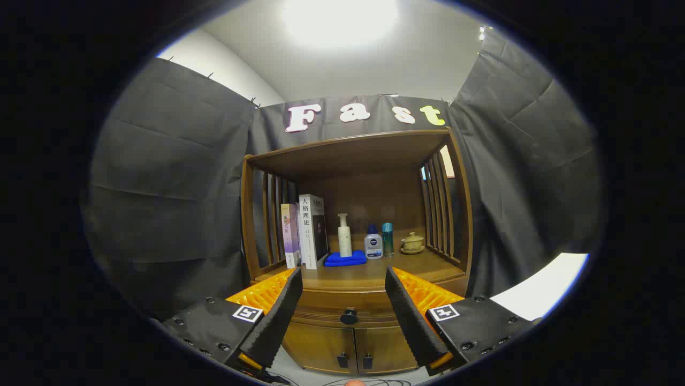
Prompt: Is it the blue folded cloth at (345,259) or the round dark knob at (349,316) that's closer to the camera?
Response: the round dark knob

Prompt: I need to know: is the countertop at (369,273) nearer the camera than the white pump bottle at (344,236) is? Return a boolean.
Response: true

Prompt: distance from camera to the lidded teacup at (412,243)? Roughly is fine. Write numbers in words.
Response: fifty-five centimetres

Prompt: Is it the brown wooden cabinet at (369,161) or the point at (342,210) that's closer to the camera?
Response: the brown wooden cabinet at (369,161)

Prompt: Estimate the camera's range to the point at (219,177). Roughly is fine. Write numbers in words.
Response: eighty-four centimetres

